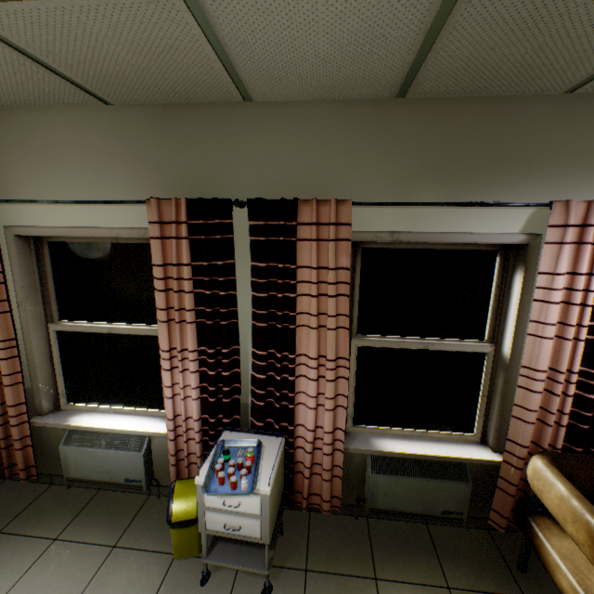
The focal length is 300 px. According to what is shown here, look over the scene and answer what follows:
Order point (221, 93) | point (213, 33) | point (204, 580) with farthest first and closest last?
point (204, 580), point (221, 93), point (213, 33)

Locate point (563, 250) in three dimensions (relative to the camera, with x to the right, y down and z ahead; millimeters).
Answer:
(1672, -294, 1861)

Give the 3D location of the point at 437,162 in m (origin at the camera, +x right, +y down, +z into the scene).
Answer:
(0.95, -0.91, 2.02)

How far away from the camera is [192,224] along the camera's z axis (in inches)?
83.7

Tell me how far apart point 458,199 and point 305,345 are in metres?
1.49

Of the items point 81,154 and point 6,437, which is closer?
point 81,154

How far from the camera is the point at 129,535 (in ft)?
7.91

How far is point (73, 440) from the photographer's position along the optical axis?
105 inches

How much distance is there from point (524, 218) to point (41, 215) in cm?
362

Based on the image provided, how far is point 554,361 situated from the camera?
2.03m

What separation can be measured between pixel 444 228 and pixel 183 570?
10.2ft

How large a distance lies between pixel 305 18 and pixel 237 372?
2.15 meters

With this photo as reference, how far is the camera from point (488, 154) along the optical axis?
1975 mm

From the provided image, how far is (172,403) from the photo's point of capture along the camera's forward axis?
238 centimetres

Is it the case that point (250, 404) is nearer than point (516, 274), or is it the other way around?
point (516, 274)

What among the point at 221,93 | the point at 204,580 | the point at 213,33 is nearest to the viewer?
the point at 213,33

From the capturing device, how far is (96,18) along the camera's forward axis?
4.13 ft

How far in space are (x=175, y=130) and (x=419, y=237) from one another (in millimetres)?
1903

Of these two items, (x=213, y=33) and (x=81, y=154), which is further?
(x=81, y=154)

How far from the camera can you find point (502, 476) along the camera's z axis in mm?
2266

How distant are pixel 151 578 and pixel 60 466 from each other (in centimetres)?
149

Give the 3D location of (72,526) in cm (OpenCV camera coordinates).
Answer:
(-187, 191, 247)

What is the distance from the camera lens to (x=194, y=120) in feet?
6.95
